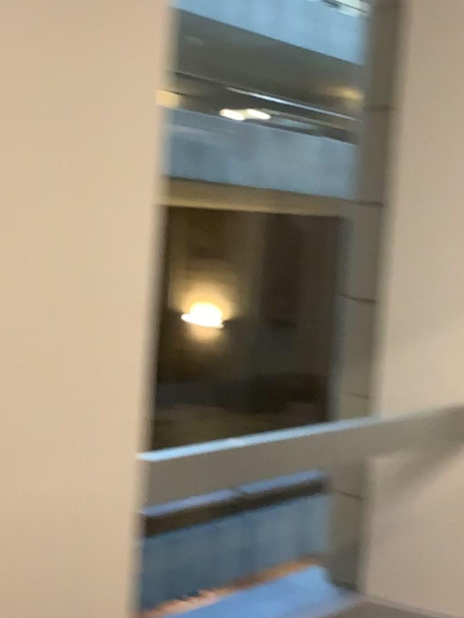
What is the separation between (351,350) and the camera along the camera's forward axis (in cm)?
405

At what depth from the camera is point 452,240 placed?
377cm

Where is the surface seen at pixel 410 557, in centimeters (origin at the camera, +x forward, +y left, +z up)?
(389, -71, -98)

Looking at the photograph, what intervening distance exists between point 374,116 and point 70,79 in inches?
84.9

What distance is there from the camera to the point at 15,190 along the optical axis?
1.94m

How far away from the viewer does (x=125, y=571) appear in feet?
7.32

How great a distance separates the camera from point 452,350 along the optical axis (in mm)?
3780

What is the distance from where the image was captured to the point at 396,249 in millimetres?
3869

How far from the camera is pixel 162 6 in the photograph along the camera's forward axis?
7.02 feet

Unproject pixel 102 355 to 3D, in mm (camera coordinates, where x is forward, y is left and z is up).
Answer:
(2135, 276, -98)

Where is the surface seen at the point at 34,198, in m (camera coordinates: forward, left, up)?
(1.97, 0.39, 0.22)

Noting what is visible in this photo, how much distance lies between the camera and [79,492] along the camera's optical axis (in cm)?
213

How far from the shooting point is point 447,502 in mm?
3821

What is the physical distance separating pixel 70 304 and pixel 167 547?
7.35ft
